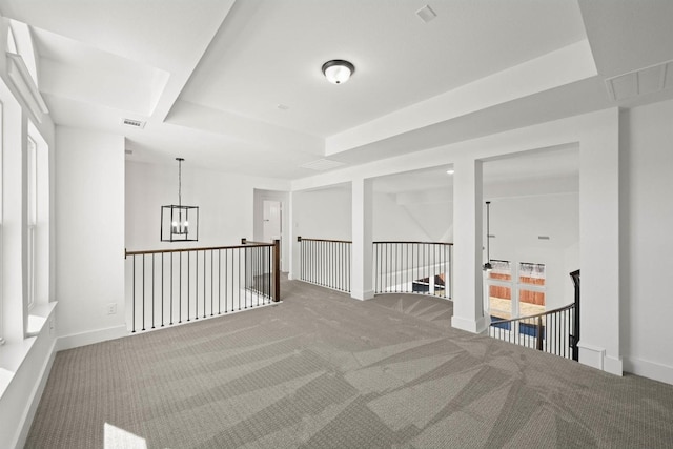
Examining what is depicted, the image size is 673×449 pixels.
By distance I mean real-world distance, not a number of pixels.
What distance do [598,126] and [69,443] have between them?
5.02 m

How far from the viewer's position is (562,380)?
2.58 metres

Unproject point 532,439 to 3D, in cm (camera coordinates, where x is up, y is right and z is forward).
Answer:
(-143, 131, 188)

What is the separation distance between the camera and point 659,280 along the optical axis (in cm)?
262

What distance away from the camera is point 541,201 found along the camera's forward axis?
7586mm

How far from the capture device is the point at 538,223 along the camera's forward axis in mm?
8367

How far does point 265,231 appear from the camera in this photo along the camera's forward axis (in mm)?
9703

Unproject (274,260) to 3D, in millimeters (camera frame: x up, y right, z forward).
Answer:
(-624, -1074, 4914)

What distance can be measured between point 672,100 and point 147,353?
5743 millimetres

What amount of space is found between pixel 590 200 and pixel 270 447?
3.56 metres

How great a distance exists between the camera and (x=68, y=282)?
329 cm

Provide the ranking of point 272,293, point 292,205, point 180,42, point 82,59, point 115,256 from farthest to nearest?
1. point 292,205
2. point 272,293
3. point 115,256
4. point 82,59
5. point 180,42

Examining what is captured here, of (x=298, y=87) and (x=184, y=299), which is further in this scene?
(x=184, y=299)

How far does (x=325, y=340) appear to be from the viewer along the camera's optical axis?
347cm

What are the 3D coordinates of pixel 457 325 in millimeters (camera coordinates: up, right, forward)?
(-1386, 1668, 3865)

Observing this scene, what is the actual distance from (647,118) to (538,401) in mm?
2777

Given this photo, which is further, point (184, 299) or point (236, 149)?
point (184, 299)

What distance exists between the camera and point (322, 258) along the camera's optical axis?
23.5 ft

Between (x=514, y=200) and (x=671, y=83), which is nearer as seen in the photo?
(x=671, y=83)

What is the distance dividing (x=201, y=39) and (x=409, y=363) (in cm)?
330

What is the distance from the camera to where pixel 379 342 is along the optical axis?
11.2ft

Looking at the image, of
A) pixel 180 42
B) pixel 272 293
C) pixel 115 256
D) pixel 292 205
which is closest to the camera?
pixel 180 42

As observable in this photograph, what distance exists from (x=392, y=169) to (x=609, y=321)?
10.5 feet
